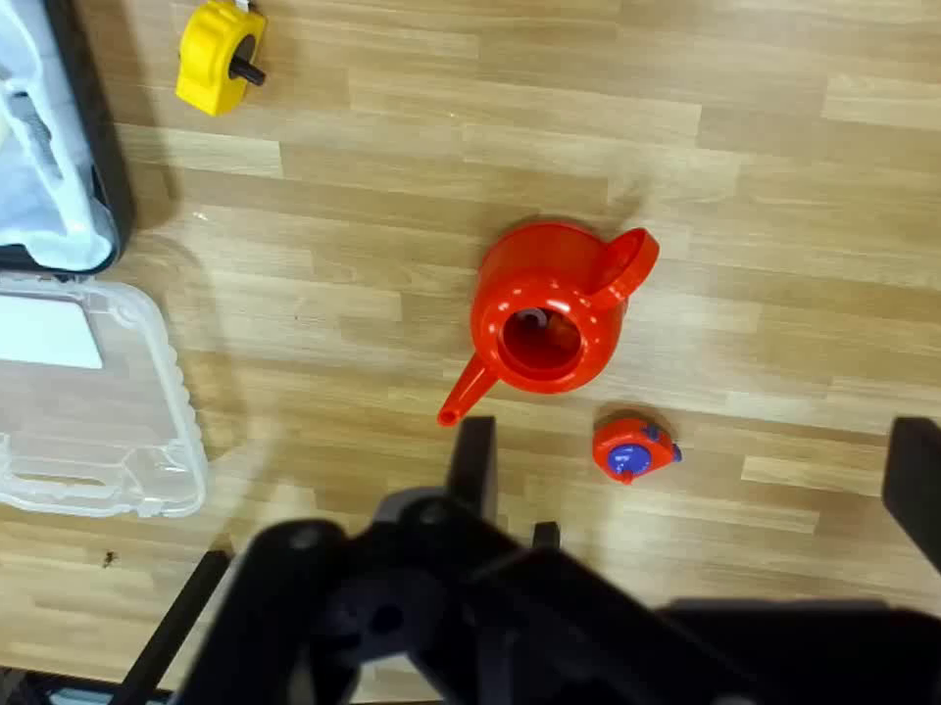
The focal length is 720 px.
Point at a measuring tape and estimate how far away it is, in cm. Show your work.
Location: (215, 56)
Edge pixels: (178, 57), (255, 59)
Size in the image = √((255 - 178)² + (59 - 57)²) = 77 px
Real size ≈ 4.4 cm
Distance from the camera = focal length · real size / size in the image = 720 · 4.4 / 77 = 41.1 cm
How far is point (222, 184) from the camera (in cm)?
52.3
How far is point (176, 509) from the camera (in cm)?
71.7
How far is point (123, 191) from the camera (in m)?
0.525
